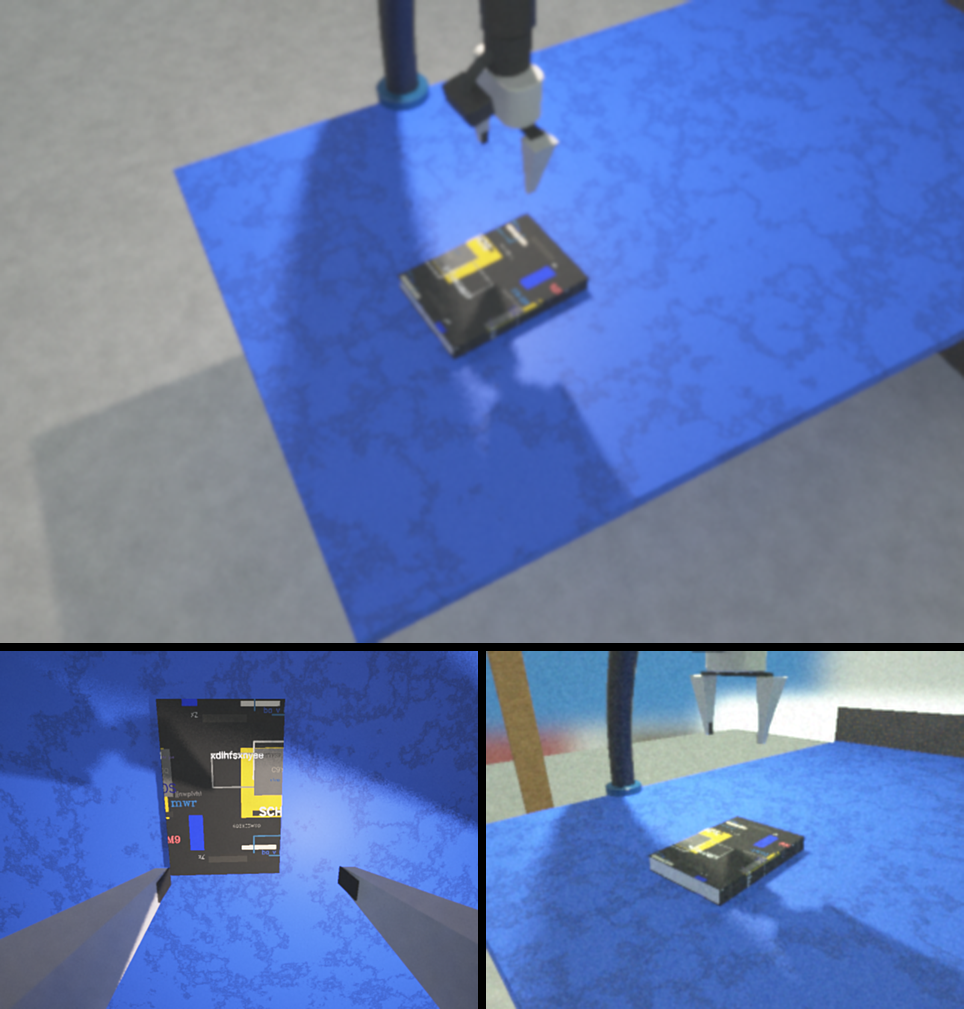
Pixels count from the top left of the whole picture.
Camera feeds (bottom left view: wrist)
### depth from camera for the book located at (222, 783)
~26.8 centimeters

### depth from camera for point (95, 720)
~27.0 centimeters

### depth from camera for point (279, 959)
~35.7 centimeters

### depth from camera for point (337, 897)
~33.5 centimeters

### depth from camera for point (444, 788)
~30.4 centimeters

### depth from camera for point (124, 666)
~25.9 centimeters

